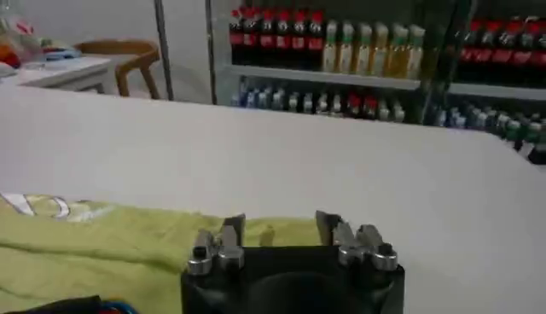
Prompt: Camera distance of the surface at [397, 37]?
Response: approximately 1.178 meters

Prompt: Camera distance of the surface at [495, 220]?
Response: approximately 0.350 meters

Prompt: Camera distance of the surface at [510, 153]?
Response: approximately 0.513 meters

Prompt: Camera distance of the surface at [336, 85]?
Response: approximately 1.518 meters

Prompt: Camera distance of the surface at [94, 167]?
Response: approximately 0.421 meters

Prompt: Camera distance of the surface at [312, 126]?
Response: approximately 0.578 meters

